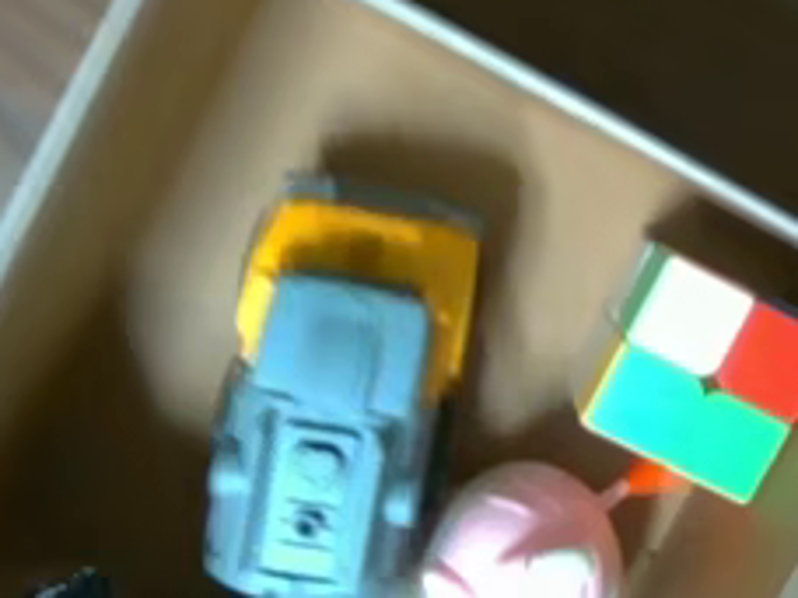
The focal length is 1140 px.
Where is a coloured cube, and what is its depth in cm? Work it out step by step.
Position in the image: (719, 361)
Edges: (619, 334), (794, 422)
Span in pixels = sqrt((794 - 619)^2 + (422 - 334)^2) = 196 px
Real span: about 5.1 cm
Distance from the camera = focal length * real span / span in pixels = 1140 * 5.1 / 196 = 29.7 cm
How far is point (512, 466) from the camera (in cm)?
31.5
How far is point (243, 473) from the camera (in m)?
0.27
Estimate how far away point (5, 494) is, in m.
0.32
